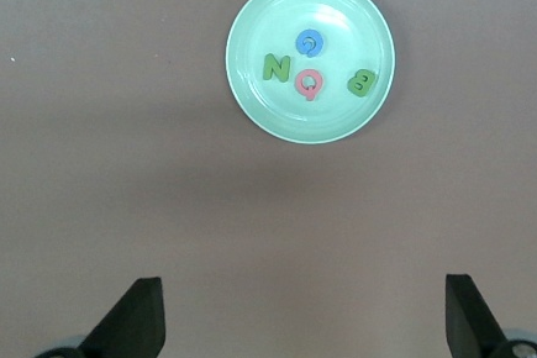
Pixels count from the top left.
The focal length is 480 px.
Operator: Is the plate at (310, 46) less than 60cm from where the fingers end? Answer yes or no.
Robot: yes
